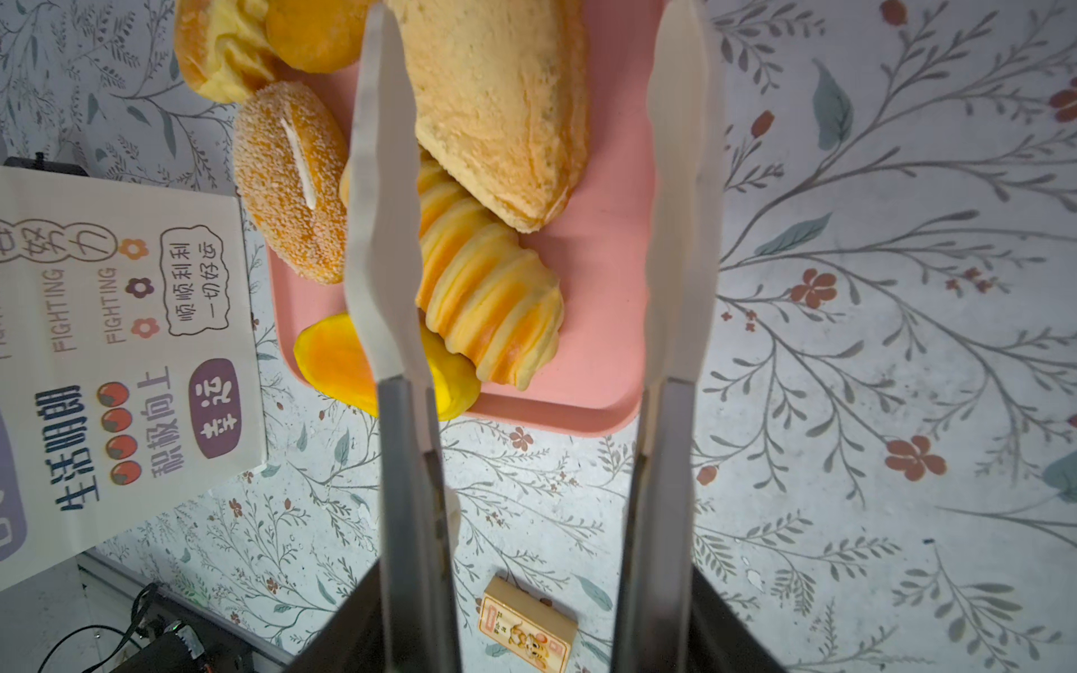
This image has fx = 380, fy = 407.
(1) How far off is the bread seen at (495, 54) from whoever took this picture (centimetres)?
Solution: 15.0cm.
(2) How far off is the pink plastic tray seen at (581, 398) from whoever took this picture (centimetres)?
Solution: 20.4cm.
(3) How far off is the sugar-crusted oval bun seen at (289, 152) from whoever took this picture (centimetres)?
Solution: 20.5cm.
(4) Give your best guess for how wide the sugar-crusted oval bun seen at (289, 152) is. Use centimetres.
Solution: 5.4cm.
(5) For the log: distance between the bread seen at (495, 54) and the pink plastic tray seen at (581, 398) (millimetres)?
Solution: 154mm.
